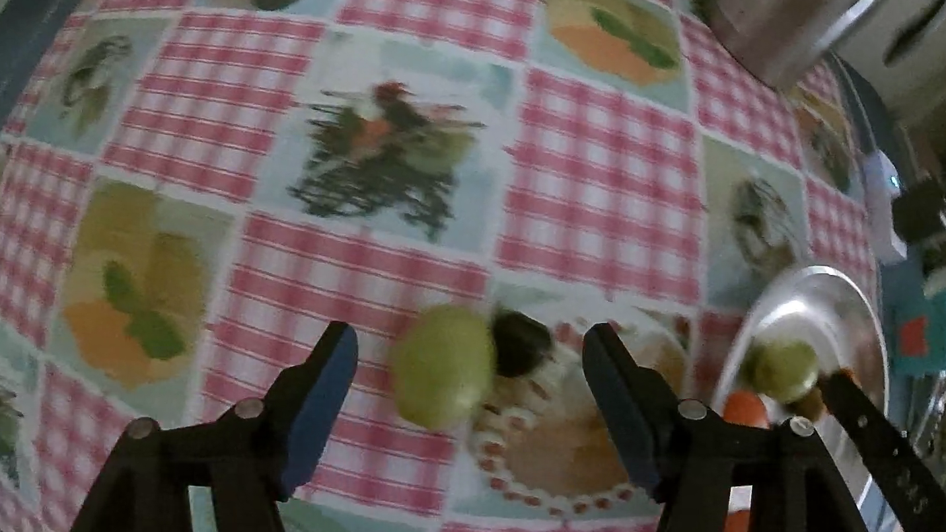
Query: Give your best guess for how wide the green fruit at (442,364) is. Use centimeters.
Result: 4.0 cm
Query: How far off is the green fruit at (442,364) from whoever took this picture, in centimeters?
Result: 14.4 cm
